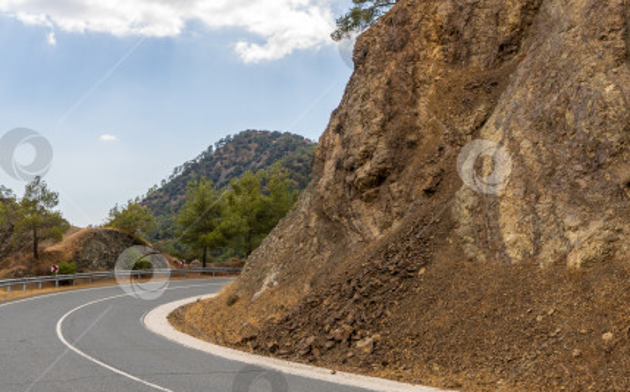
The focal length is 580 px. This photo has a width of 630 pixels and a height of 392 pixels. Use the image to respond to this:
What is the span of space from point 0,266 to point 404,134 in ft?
142

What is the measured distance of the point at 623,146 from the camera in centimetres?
1518

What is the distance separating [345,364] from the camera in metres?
14.2

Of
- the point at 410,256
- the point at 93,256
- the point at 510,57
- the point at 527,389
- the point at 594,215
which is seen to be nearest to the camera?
the point at 527,389

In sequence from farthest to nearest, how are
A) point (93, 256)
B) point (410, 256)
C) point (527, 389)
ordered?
point (93, 256)
point (410, 256)
point (527, 389)

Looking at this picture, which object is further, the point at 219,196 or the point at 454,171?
the point at 219,196

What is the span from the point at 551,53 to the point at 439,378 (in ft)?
34.5

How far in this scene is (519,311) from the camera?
45.5 feet

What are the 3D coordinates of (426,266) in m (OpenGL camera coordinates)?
(3.01, -1.96, -16.98)

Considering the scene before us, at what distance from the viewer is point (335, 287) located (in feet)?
58.4

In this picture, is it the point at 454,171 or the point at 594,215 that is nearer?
the point at 594,215

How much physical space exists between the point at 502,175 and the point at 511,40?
7105mm

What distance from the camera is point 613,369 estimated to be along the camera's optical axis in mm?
11541

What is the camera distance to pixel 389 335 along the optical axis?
1488 cm

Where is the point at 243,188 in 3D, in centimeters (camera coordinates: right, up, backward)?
(-746, 75, -5824)

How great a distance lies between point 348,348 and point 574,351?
499 cm

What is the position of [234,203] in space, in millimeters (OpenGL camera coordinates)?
(-7982, -706, -55625)

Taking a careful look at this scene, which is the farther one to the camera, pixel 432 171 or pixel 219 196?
pixel 219 196

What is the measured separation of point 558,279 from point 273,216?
4498cm

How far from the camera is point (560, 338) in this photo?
41.6ft

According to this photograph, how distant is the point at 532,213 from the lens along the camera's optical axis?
15.9 meters

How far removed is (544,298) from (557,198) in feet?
9.64

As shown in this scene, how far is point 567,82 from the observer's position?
16.9 meters
